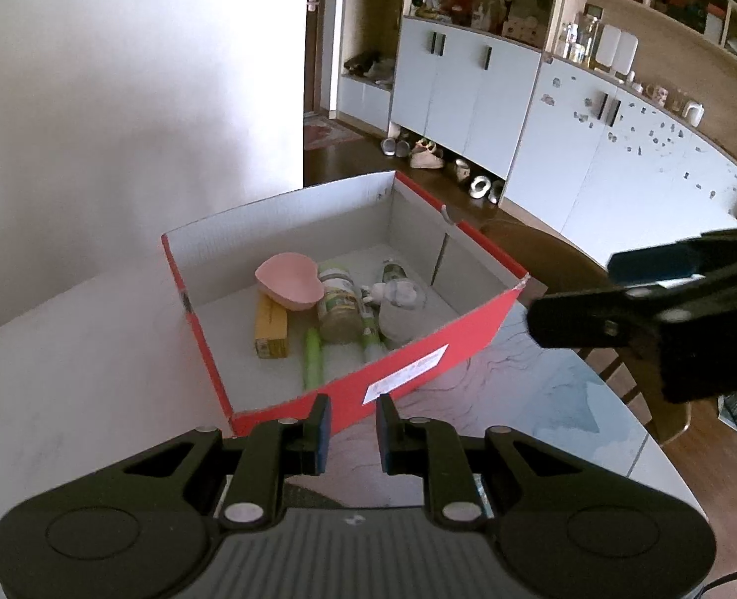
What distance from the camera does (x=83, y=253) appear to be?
35.20 inches

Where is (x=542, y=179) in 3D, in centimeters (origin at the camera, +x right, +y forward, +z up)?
(93.5, 176.6, 64.6)

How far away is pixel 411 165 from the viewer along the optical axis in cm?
230.7

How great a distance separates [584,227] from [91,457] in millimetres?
2068

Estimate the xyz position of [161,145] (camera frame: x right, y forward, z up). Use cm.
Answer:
(-59.6, 89.3, 45.6)

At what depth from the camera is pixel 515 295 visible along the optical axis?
0.324m

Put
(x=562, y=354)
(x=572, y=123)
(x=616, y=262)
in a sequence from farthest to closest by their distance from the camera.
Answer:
1. (x=572, y=123)
2. (x=562, y=354)
3. (x=616, y=262)

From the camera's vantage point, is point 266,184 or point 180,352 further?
point 266,184

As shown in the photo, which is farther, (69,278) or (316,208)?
(69,278)

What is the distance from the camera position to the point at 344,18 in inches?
86.76

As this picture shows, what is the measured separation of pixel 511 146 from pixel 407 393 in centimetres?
190.3

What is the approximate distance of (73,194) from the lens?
0.775 metres

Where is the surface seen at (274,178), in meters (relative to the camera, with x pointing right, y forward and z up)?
(-0.334, 1.256, 0.438)

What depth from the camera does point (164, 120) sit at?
33.53 inches

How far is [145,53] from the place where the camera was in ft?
2.241

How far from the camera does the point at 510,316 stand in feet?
1.427

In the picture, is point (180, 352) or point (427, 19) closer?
point (180, 352)

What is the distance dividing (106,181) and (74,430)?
869 mm

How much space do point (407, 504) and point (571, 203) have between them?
6.150 ft

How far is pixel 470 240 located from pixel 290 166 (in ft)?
3.505

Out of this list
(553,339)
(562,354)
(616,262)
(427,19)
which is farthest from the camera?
(427,19)

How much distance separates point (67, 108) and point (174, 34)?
0.342 metres

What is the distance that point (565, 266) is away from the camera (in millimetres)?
510
